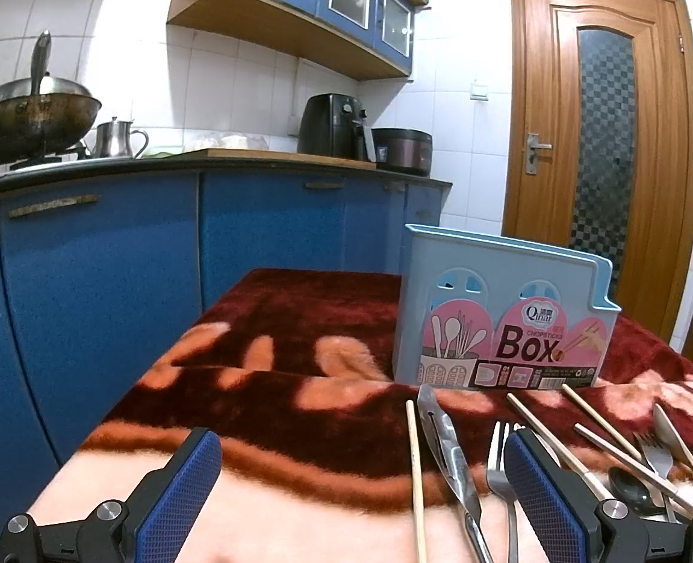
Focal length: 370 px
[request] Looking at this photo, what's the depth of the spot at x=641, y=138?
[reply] about 107.9 centimetres
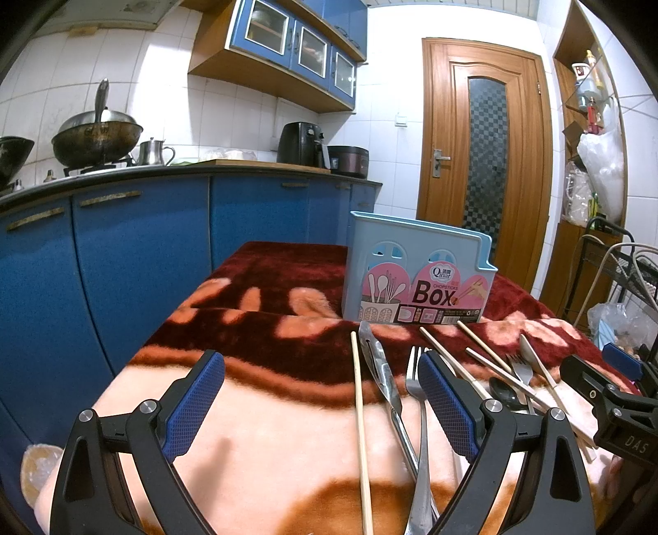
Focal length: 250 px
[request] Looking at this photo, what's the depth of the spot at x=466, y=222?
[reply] about 134.7 centimetres
